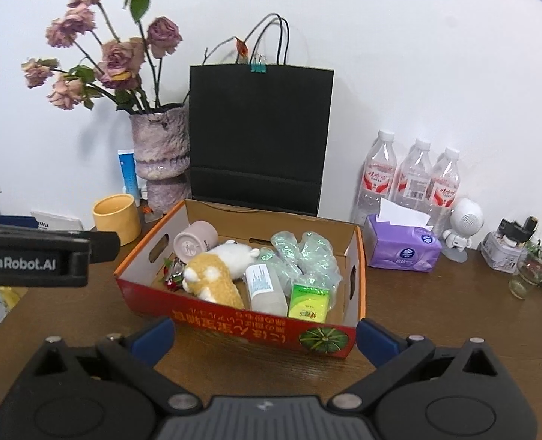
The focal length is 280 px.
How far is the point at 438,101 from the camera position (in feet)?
1.507

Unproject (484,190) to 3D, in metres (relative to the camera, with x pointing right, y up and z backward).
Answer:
(0.496, 0.087, -0.510)

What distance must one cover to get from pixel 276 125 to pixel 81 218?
86.0cm

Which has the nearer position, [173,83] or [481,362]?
[481,362]

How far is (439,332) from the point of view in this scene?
35.9 centimetres

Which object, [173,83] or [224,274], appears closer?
[224,274]

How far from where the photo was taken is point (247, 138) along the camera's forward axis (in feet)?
1.579

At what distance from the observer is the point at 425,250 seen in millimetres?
454

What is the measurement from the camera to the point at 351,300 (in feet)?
1.211

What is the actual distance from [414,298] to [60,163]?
44.24 inches

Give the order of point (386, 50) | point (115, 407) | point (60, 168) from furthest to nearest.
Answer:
point (60, 168) > point (386, 50) > point (115, 407)

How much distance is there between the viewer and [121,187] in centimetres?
76.6

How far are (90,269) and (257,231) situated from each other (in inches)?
13.19

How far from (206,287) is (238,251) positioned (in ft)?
0.251

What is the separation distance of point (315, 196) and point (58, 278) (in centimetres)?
45.2

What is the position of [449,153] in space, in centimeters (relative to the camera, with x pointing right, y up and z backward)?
(35.8, 14.4, -47.0)

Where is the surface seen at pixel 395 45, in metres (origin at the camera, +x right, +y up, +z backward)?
(0.241, 0.352, -0.430)

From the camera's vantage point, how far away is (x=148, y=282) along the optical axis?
0.417m

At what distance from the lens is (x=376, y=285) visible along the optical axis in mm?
449

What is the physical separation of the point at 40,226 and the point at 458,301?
153.7 cm

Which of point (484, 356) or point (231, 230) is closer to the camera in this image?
point (484, 356)

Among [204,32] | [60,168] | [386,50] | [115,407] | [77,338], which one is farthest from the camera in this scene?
[60,168]

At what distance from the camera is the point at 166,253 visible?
469 mm
